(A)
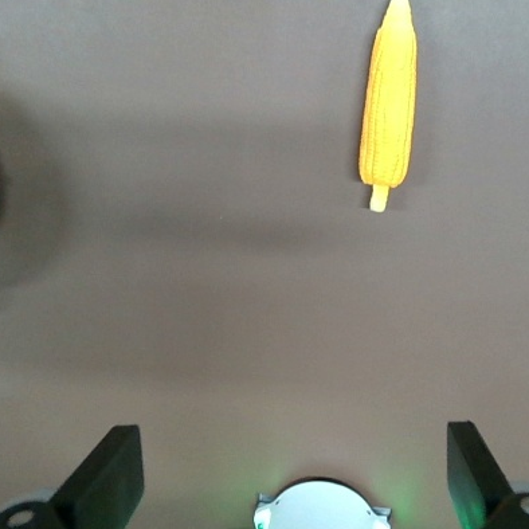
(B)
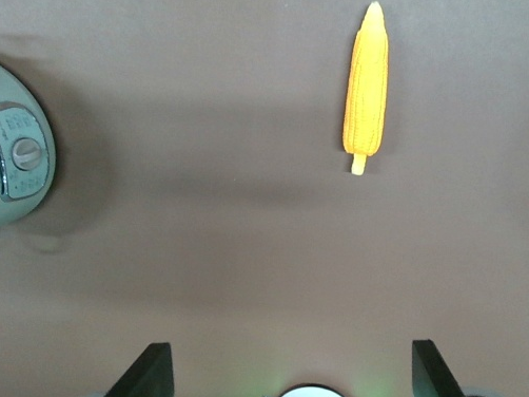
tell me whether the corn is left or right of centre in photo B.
right
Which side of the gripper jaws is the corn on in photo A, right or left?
right
